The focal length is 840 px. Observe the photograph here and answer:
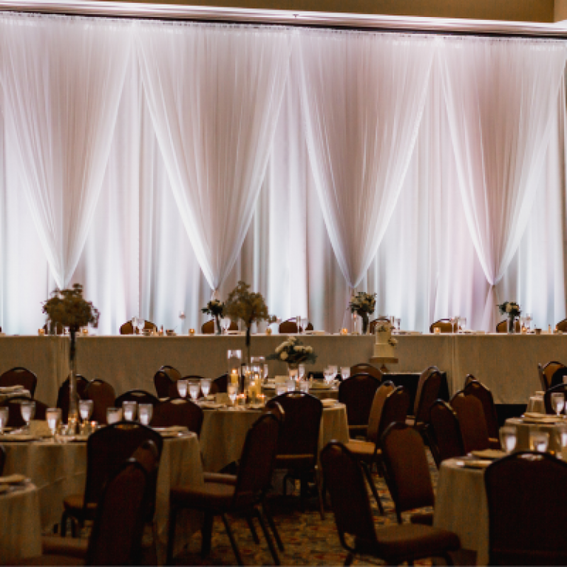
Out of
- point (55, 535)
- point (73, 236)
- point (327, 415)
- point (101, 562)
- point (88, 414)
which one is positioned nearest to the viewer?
point (101, 562)

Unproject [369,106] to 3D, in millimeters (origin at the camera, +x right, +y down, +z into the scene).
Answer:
(1293, -2664, 12734)

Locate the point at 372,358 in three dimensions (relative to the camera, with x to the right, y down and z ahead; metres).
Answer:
(0.99, 0.82, 9.33)

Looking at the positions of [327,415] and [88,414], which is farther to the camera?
[327,415]

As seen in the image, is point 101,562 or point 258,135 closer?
point 101,562

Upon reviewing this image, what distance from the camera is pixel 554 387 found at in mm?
6586

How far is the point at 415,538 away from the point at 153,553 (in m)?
1.83

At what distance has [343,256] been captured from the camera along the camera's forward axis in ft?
42.0

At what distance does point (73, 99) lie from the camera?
39.7 feet

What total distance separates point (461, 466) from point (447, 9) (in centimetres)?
994

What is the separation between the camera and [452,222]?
13.4 meters

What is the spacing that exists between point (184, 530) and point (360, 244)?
832 cm

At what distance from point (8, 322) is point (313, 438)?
7.66m

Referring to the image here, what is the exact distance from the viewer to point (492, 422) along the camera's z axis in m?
6.84

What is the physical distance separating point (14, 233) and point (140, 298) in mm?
2034

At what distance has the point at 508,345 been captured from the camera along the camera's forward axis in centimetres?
967

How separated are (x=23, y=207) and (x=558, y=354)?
7.65 metres

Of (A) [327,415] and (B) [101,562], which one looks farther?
(A) [327,415]

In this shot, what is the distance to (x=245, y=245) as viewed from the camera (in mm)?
12781

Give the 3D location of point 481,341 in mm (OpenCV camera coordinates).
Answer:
(2266, 659, 9656)

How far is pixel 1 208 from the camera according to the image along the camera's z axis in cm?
1221

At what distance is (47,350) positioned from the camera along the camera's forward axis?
9.10 metres

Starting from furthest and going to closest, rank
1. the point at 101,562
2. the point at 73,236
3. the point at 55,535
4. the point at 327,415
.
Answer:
the point at 73,236
the point at 327,415
the point at 55,535
the point at 101,562
